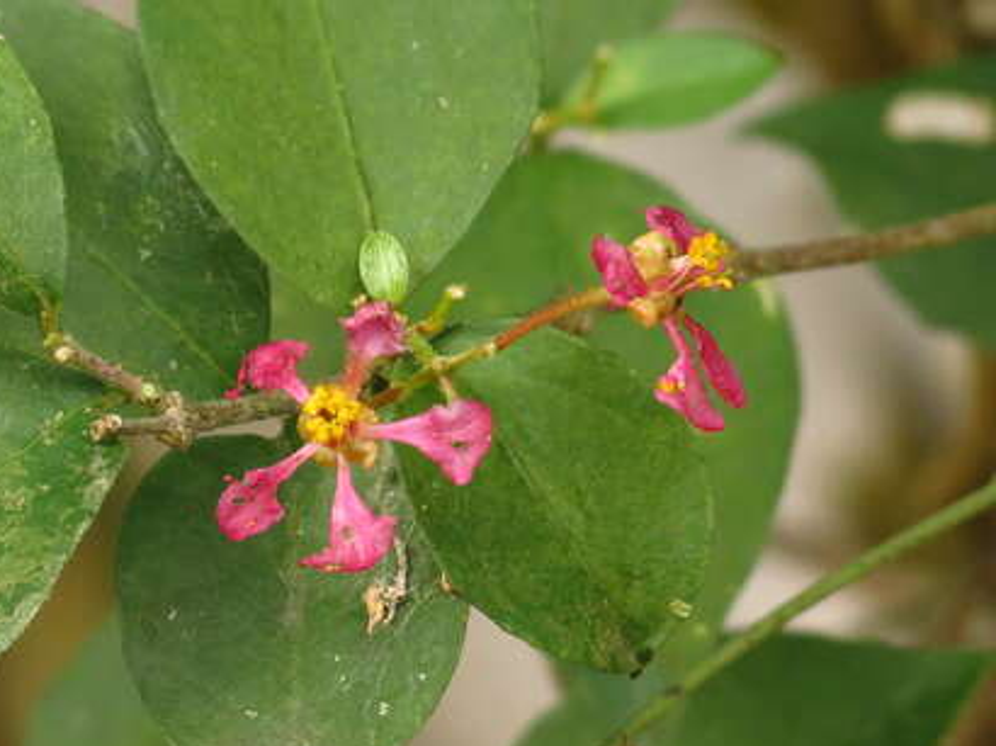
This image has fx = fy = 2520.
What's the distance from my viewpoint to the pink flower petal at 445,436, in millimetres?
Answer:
It's about 161 mm away.
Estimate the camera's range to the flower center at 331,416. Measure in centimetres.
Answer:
It's about 16.3 cm away.
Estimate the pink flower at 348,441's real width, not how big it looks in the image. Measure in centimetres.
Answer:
About 1.6 cm, judging by the image.
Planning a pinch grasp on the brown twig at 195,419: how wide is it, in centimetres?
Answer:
About 0.2 cm.
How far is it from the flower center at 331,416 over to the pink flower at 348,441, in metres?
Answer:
That's roughly 0.002 m.
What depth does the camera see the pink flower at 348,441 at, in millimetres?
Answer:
That's 163 mm.
